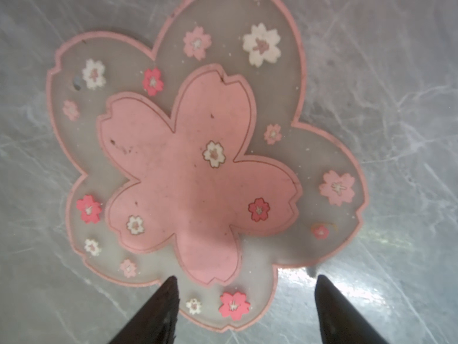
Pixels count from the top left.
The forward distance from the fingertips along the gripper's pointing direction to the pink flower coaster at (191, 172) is 24 mm.
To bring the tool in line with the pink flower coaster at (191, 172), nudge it left.
